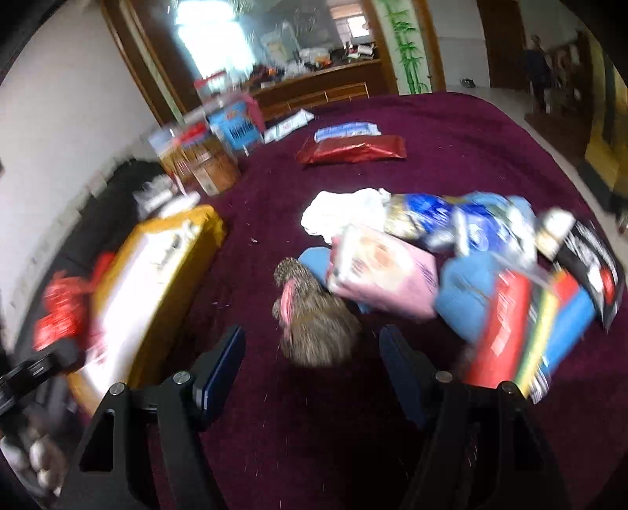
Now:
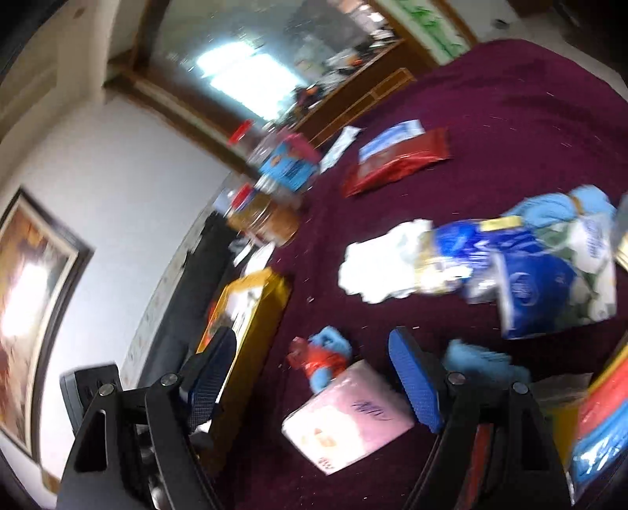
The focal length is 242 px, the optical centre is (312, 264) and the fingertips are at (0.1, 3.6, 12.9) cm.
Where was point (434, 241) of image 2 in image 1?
[406, 200]
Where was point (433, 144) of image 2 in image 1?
[392, 144]
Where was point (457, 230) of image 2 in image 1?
[423, 198]
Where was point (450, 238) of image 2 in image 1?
[418, 202]
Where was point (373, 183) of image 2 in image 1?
[330, 158]
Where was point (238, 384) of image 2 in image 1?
[164, 323]
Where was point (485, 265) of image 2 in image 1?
[445, 224]
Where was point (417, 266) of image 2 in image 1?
[390, 215]
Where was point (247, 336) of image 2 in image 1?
[181, 270]
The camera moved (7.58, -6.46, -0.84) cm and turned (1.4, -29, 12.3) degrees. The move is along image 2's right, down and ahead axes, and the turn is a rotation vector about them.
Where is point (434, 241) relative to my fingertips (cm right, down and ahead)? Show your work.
Same point in image 1: (406, 200)
Lens distortion: small
With the camera's turn undone = (406, 200) rotated by (-1.4, 29, -12.3) degrees = (572, 138)
Disparity in x = 572 - 434 = 138 px
Pixels from centre = 572 - 312 = 260 px
Depth = (focal length * move right - pixels from centre * move ahead) / disparity = (242 * 7.58 - 260 * (-0.84)) / 138 = (1834.36 - (-218.4)) / 138 = 2052.76 / 138 = 14.9 cm
Right of the camera ~ 8.2 cm
Down from the camera ~ -1.5 cm
Offset = (right, down, depth) - fingertips = (8.2, -1.5, 14.9) - (0.1, 3.6, 12.9) = (8.1, -5.1, 2.0) cm
Between the fingers? no
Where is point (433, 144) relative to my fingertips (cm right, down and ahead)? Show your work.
Same point in image 1: (392, 144)
Lens distortion: too large to triangulate
Depth ~ 24.5 cm
Right of the camera ~ 14.9 cm
Down from the camera ~ -14.8 cm
Offset = (right, down, depth) - fingertips = (14.9, -14.8, 24.5) - (0.1, 3.6, 12.9) = (14.8, -18.4, 11.6) cm
Between the fingers? no
